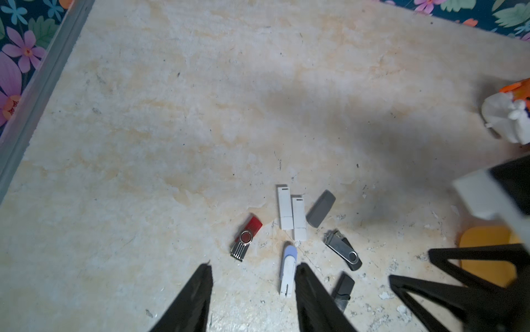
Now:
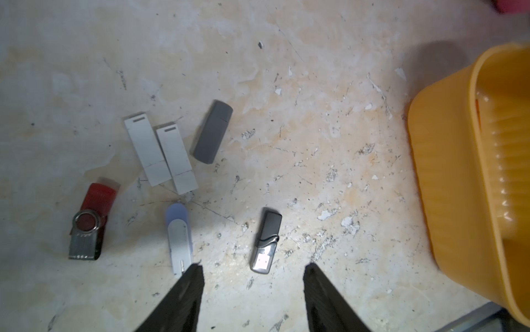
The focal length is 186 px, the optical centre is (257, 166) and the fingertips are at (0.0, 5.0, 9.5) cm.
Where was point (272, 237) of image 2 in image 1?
[346, 295]
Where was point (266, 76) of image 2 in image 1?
[358, 184]
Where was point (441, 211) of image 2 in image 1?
out of view
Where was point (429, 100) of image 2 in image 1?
[478, 238]
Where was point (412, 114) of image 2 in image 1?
[463, 242]
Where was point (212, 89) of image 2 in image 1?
[324, 182]
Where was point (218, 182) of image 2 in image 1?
[316, 241]
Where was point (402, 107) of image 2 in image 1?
[455, 235]
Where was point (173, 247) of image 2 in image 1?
[285, 273]
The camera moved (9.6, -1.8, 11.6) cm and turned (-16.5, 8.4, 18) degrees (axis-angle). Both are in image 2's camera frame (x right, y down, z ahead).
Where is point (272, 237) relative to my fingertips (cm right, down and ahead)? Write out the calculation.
Same point in image 1: (346, 295)
Lens distortion: small
With the camera's turn undone = (346, 295) rotated by (16.5, -8.4, -18) degrees = (328, 200)
Shift in x = 328 - 272 = 56 px
Pixels from centre = 328 - 257 = 71 px
Depth = (focal length × move right - pixels from centre × move ahead) / shift = (186 × 9.6 - 71 × 11.6) / 56 = (1785.6 - 823.6) / 56 = 962 / 56 = 17.2 cm
Right of the camera ≈ 1.4 cm
Down from the camera ≈ 6.2 cm
From the fingertips = (right, down, depth) - fingertips = (1.4, 6.2, 17.2) - (0.0, 5.0, 9.5) = (1.4, 1.2, 7.7) cm
Between the fingers? no
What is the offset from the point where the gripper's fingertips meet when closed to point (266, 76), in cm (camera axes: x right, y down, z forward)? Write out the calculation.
Same point in image 1: (358, 184)
Lens distortion: small
With the camera's turn undone = (358, 184) rotated by (16.5, -8.4, -18) degrees = (321, 104)
Shift in x = 321 - 266 = 55 px
Pixels from centre = 321 - 257 = 64 px
Depth = (focal length × move right - pixels from centre × move ahead) / shift = (186 × 9.6 - 64 × 11.6) / 55 = (1785.6 - 742.4) / 55 = 1043.2 / 55 = 19.0 cm
Right of the camera ≈ 0.9 cm
Down from the camera ≈ -8.6 cm
From the fingertips = (right, down, depth) - fingertips = (0.9, -8.6, 19.0) - (0.0, 5.0, 9.5) = (0.9, -13.6, 9.5) cm
Between the fingers? no
